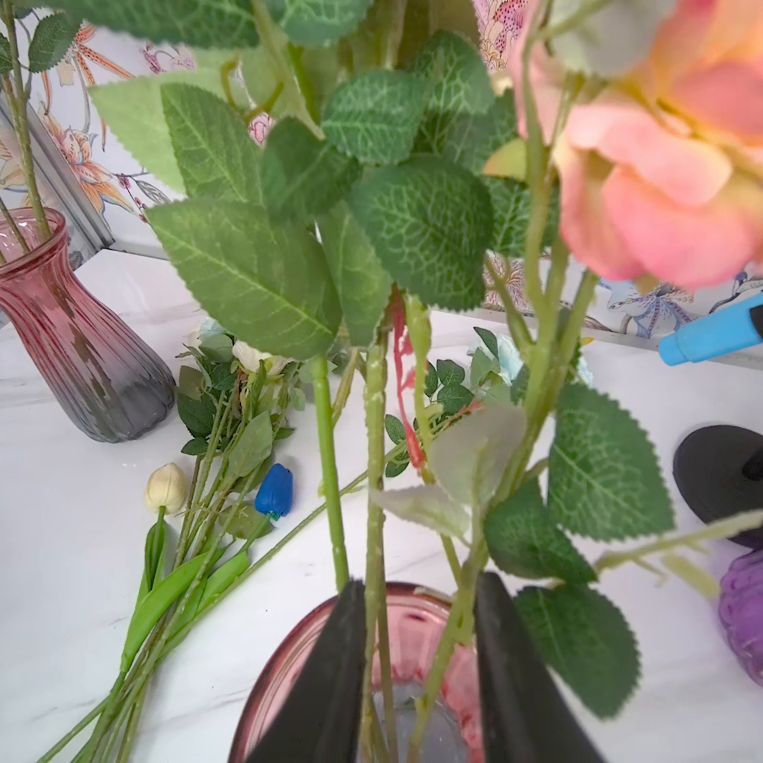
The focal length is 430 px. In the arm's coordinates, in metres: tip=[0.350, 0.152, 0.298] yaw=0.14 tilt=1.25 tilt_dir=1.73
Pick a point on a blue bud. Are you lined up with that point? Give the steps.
Blue bud: at (275, 489)
Spot straight below the gripper: (443, 752)
Error right in the image ≈ -0.150 m
Error up in the image ≈ 0.173 m
Image right, in the arm's axes = (cos(yaw), sin(yaw)) = (cos(0.14), sin(0.14)) = (0.990, 0.140)
Image up, in the arm's axes = (-sin(yaw), cos(yaw)) = (-0.140, 0.990)
Move = error right · image right + error up · image up = -0.150 · (0.990, 0.140) + 0.173 · (-0.140, 0.990) = (-0.173, 0.150) m
Target = tip + move = (0.350, 0.152) + (-0.173, 0.150) = (0.177, 0.302) m
Length of the move = √((-0.173)² + 0.150²) = 0.229 m
Lined up (within 0.02 m)? 0.229 ≥ 0.02, so no
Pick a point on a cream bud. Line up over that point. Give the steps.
Cream bud: at (164, 486)
Spot straight below the gripper: (443, 752)
Error right in the image ≈ -0.261 m
Error up in the image ≈ 0.178 m
Image right, in the arm's axes = (cos(yaw), sin(yaw)) = (cos(0.14), sin(0.14)) = (0.990, 0.140)
Image up, in the arm's axes = (-sin(yaw), cos(yaw)) = (-0.140, 0.990)
Move = error right · image right + error up · image up = -0.261 · (0.990, 0.140) + 0.178 · (-0.140, 0.990) = (-0.283, 0.140) m
Target = tip + move = (0.350, 0.152) + (-0.283, 0.140) = (0.067, 0.292) m
Length of the move = √((-0.283)² + 0.140²) = 0.316 m
Lined up to begin with (within 0.02 m)? 0.316 ≥ 0.02, so no
